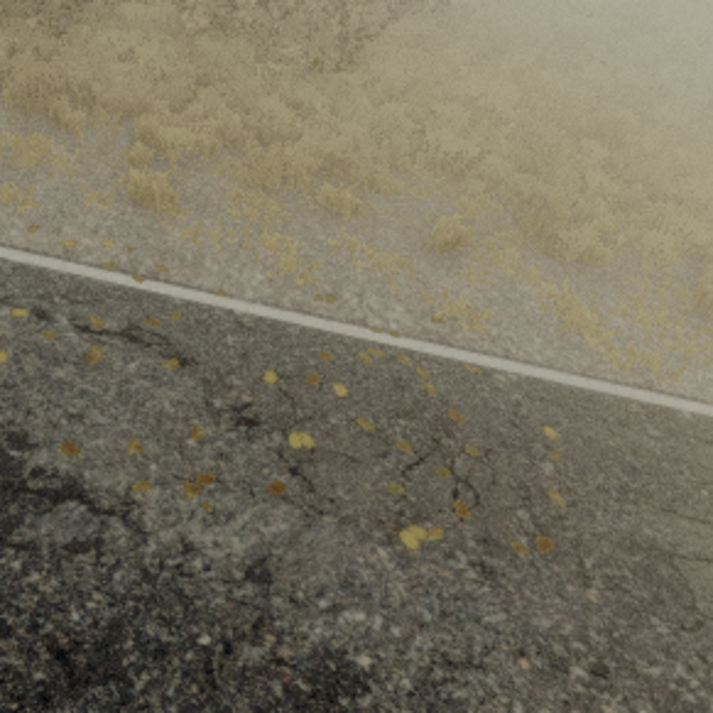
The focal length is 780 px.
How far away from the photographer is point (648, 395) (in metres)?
8.48

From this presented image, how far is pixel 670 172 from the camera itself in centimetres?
1189

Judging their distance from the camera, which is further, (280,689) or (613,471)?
(613,471)

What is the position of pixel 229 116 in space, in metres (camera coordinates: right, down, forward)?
(-1.63, -3.10, 9.66)

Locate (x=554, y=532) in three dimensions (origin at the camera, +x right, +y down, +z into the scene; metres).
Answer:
(1.44, 1.26, 6.79)

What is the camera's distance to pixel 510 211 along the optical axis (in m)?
10.6

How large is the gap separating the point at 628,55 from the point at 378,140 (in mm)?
8034

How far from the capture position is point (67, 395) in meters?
6.11

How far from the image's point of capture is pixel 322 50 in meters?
11.7

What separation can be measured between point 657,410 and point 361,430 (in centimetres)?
314

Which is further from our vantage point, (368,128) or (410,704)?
(368,128)

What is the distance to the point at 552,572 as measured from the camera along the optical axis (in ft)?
21.4

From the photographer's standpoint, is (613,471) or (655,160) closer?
(613,471)

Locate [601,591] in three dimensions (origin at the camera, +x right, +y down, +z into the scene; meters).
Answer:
(1.67, 1.60, 6.54)

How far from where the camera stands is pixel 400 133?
427 inches

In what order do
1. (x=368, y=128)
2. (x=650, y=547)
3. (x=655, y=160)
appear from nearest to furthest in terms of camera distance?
1. (x=650, y=547)
2. (x=368, y=128)
3. (x=655, y=160)

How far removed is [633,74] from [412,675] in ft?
40.4

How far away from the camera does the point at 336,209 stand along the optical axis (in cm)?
943

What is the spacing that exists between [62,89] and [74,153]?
1.53 metres

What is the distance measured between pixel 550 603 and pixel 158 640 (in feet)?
9.19

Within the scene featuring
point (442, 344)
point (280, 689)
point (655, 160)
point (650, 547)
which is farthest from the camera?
point (655, 160)

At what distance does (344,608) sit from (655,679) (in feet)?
6.94

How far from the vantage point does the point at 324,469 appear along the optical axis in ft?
21.2
